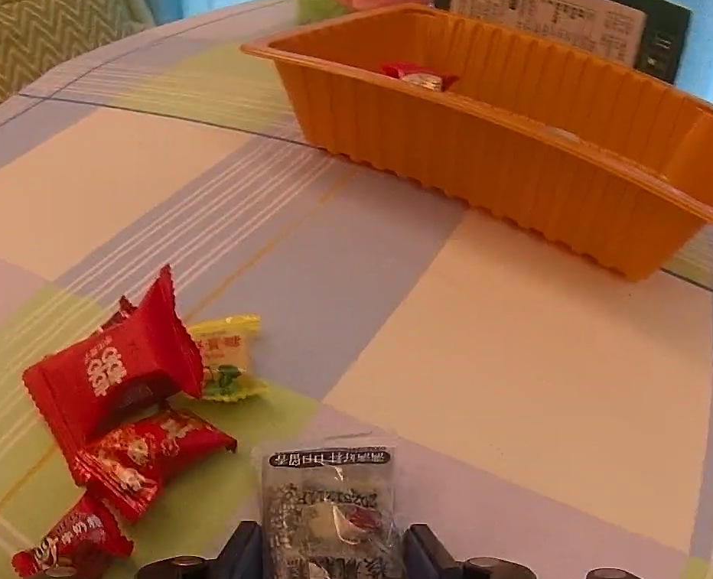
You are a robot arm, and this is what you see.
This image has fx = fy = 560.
For this image, determine the depth of the yellow-green candy @ (225,361). 19.7 cm
depth check: the surface at (320,578) vs the surface at (59,477), which is farther the surface at (59,477)
What distance is the surface at (421,246) from the camera at? 27.7 cm
What is the distance between the yellow-green candy @ (225,361) and the surface at (421,246), measured point to point? 12.0 cm
Quick one: depth of the surface at (474,229)? 29.3 cm
Estimate the camera's range to the surface at (194,213). 28.8 cm
